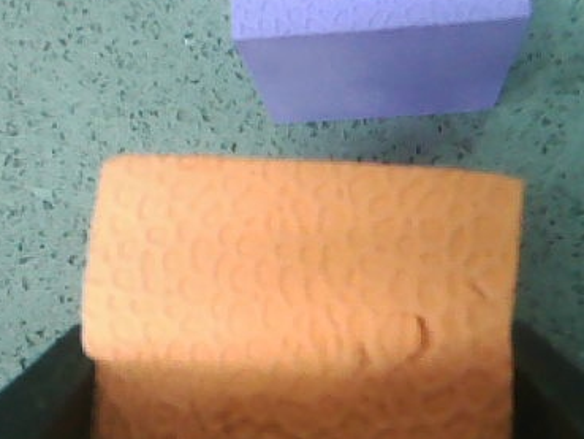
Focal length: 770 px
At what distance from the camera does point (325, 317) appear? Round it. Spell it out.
ten centimetres

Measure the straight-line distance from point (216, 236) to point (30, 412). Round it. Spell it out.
three centimetres

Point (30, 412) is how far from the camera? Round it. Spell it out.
nine centimetres

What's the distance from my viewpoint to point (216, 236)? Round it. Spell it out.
ten centimetres

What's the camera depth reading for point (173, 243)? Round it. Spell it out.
ten centimetres

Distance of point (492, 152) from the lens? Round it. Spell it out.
twenty-one centimetres

